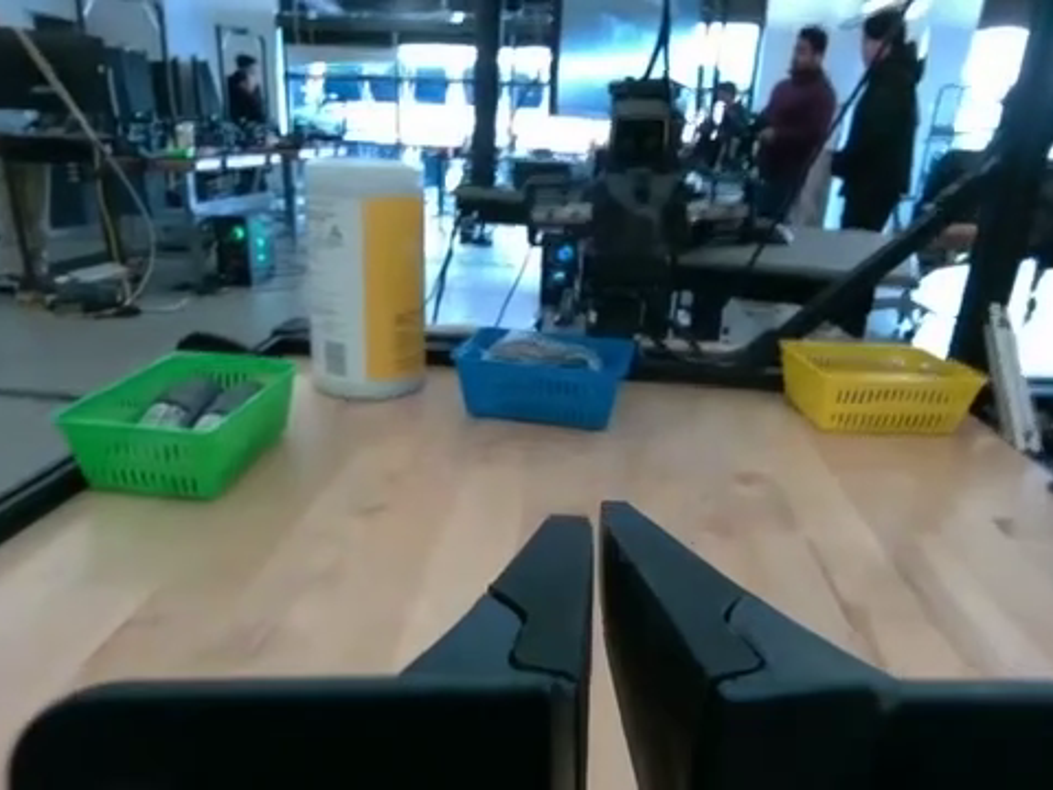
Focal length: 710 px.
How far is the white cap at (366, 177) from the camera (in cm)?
58.5
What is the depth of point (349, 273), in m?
0.603
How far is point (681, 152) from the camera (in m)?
0.564
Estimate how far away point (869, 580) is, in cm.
40.9
